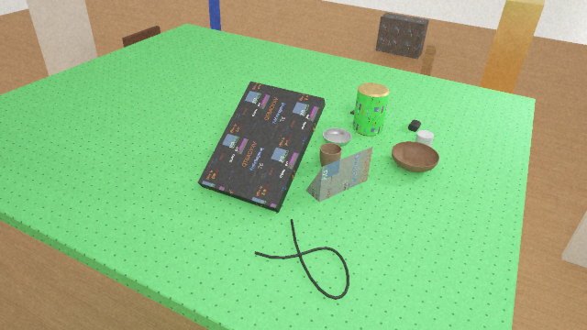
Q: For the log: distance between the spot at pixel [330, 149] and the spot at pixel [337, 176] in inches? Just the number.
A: 5
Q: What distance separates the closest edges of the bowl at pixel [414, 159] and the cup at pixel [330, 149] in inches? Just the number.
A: 4
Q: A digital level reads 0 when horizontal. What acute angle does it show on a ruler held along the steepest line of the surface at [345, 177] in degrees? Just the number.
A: 90
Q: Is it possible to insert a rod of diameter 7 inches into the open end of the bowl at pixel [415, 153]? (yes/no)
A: No
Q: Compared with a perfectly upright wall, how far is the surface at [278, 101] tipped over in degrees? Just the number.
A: 59
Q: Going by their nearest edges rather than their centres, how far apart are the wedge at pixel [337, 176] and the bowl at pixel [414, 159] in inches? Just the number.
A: 3
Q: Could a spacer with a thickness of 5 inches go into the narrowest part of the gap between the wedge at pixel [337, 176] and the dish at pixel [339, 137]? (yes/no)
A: No
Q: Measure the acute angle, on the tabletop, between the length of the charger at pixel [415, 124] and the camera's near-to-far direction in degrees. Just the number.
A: 28
